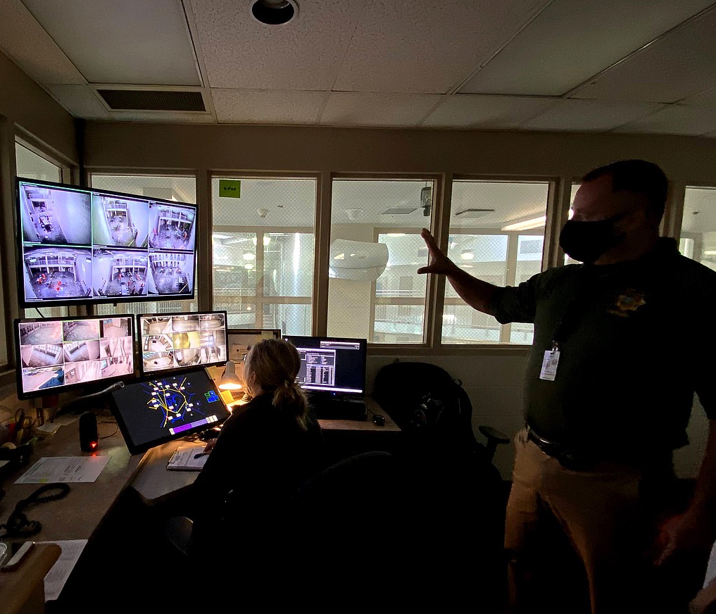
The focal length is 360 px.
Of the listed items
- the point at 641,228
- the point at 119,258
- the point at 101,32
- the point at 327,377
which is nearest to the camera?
the point at 641,228

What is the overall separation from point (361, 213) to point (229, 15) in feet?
5.47

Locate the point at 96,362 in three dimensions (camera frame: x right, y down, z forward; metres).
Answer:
(-1.40, 0.30, 1.90)

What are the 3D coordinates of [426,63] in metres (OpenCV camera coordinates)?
(0.35, -1.25, 1.91)

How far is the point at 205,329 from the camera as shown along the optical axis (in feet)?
7.73

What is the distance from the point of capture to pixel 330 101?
2.33 metres

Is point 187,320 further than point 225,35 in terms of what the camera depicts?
Yes

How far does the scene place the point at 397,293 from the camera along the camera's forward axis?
10.0ft

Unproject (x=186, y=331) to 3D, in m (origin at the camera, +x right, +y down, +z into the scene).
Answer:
(-1.09, 0.16, 2.27)

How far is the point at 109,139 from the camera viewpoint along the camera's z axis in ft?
8.52

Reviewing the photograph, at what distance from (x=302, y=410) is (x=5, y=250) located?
1.85m

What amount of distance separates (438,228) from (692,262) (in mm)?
1783

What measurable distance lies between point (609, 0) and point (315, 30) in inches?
47.4

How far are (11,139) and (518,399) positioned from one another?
367 centimetres

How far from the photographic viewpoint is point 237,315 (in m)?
2.97

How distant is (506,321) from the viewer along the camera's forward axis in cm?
176

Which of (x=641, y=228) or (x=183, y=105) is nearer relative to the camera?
(x=641, y=228)

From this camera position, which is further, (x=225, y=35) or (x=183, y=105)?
(x=183, y=105)

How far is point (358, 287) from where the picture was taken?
3.02 m

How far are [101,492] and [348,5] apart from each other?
7.10 ft

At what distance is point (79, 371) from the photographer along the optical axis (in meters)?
1.83

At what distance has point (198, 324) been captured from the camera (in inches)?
91.4

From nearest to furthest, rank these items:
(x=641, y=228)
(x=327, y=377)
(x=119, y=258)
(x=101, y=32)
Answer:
(x=641, y=228) → (x=101, y=32) → (x=119, y=258) → (x=327, y=377)
